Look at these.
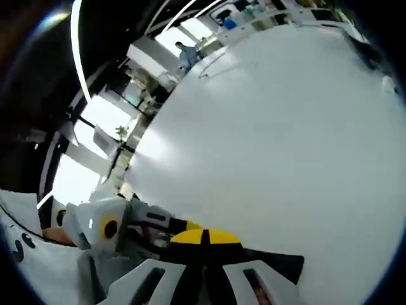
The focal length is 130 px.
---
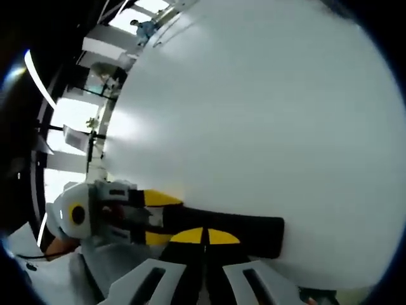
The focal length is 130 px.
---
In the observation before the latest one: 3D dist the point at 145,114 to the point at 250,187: 2305 millimetres
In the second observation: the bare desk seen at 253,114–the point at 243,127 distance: 18 millimetres
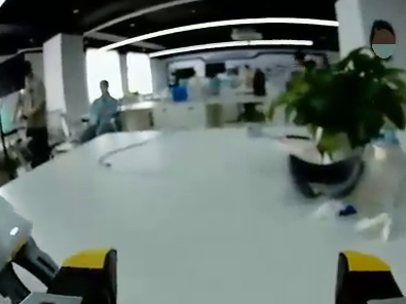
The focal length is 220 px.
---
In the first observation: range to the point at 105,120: 3055 millimetres
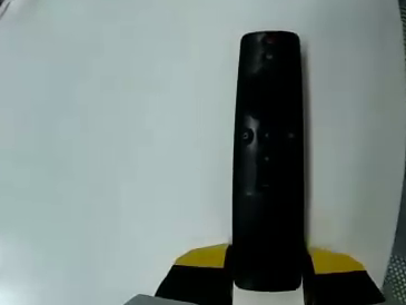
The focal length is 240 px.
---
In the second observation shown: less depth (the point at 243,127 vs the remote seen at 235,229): the remote seen at 235,229
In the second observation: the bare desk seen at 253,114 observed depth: 129 millimetres
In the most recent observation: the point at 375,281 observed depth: 99 millimetres
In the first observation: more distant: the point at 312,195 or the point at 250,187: the point at 250,187
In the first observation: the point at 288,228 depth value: 117 millimetres
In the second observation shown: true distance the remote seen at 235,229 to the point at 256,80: 161 millimetres
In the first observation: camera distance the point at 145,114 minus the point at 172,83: -1086 millimetres
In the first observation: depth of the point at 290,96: 187 millimetres
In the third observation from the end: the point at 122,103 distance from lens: 561 millimetres
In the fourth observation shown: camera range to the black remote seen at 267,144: 108 millimetres
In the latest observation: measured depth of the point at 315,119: 124 millimetres
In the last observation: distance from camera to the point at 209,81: 150 millimetres
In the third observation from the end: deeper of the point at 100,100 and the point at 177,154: the point at 100,100
